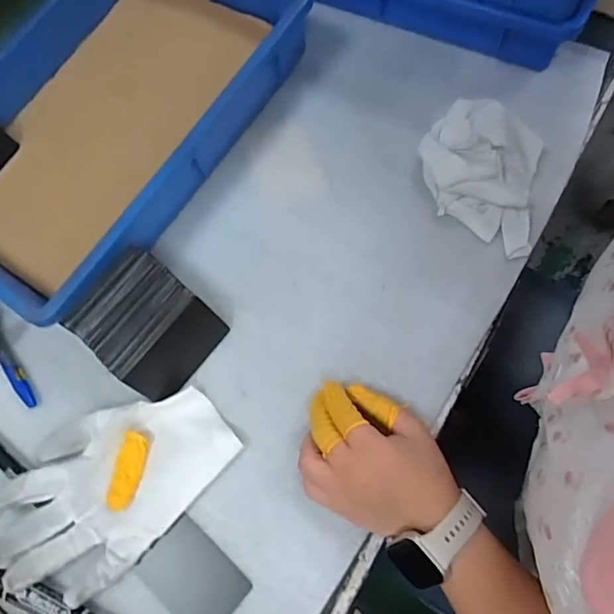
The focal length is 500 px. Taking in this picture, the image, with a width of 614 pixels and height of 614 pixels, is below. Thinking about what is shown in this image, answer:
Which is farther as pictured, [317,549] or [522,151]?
[522,151]

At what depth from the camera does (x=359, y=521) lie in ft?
1.16

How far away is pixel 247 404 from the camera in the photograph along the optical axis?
0.41 m

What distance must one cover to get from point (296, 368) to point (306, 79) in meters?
0.29

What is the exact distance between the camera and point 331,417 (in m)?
0.37

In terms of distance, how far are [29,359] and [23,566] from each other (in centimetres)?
16.3

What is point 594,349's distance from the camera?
28.1 cm

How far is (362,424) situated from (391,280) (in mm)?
137

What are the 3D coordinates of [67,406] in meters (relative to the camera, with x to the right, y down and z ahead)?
(-0.199, 0.083, 0.419)

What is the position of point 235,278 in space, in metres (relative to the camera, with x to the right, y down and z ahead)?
(-0.063, -0.025, 0.440)

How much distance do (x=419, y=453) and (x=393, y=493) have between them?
3.5cm

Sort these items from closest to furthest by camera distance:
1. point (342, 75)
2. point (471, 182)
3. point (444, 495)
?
point (444, 495) < point (471, 182) < point (342, 75)

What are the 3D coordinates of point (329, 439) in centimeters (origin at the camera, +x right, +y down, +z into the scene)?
(1.6, 9.4, 35.4)

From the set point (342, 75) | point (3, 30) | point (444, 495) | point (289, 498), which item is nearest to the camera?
point (444, 495)

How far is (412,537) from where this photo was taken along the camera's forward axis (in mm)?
336

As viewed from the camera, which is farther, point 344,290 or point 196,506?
point 344,290

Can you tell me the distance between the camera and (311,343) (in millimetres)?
419

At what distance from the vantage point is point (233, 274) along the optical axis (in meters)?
0.44

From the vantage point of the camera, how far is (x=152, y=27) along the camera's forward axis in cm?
49.6

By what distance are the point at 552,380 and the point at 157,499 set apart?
0.29m

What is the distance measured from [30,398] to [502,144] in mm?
450

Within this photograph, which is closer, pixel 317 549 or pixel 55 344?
pixel 317 549

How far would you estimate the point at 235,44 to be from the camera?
0.50 meters
